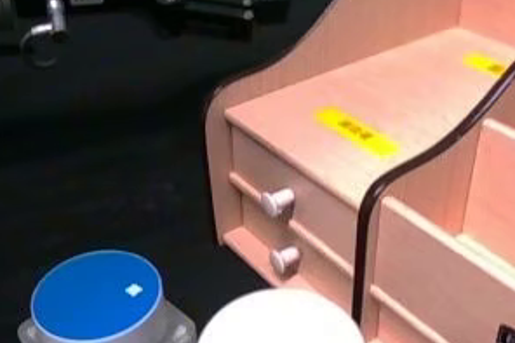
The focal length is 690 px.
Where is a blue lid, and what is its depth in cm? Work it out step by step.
Position in the image: (96, 295)
Endpoints: (33, 296), (160, 296)
Span in the image = 160 − 33 = 127 px
True span ≈ 5.3 cm
Depth = focal length × true span / span in the image = 690 × 5.3 / 127 = 28.8 cm
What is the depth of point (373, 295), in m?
0.30
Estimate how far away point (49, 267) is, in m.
0.38
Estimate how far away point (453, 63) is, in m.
0.38
